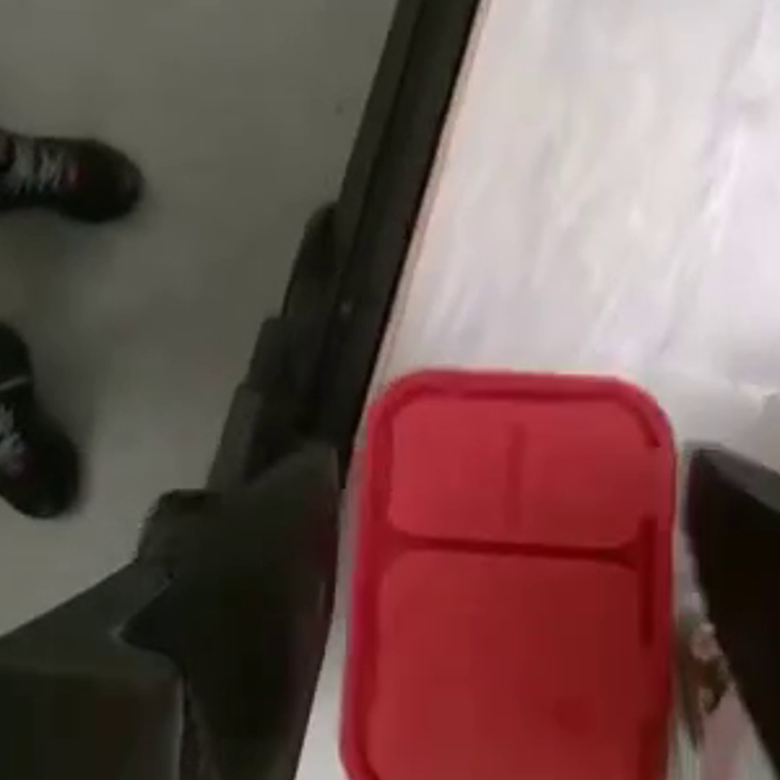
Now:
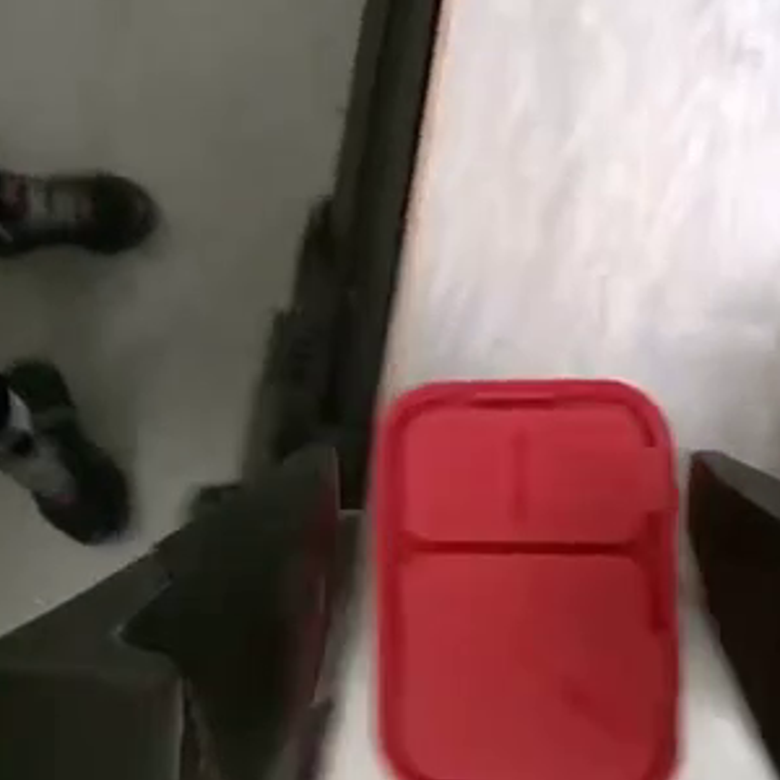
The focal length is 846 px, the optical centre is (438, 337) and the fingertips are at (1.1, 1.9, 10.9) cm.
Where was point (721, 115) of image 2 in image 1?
[747, 174]
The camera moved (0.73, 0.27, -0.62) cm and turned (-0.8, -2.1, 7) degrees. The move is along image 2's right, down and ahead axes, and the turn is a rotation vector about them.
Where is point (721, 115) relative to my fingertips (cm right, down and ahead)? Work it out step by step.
Same point in image 1: (747, 174)
Lens distortion: small
Without the rotation = (747, 174) rotated by (0.8, 2.1, -7) degrees = (760, 120)
Parallax in x = 760 - 721 = 39 px
Pixels from centre = 760 - 438 = 322 px
Depth = (focal length * move right - pixels from centre * move ahead) / parallax = (846 * 0.73 - 322 * (-0.62)) / 39 = (617.58 - (-199.64)) / 39 = 817.22 / 39 = 21.0 cm
Right of the camera = (x - centre x) * depth / focal length = (721 - 438) * 21.0 / 846 = 7.0 cm
Down from the camera = (y - centre y) * depth / focal length = (115 - 337) * 21.0 / 846 = -5.5 cm
From the fingertips = (right, down, depth) - fingertips = (7.0, -5.5, 21.0) - (1.1, 1.9, 10.9) = (5.9, -7.4, 10.1) cm
Would closing now pinch that exact spot? no
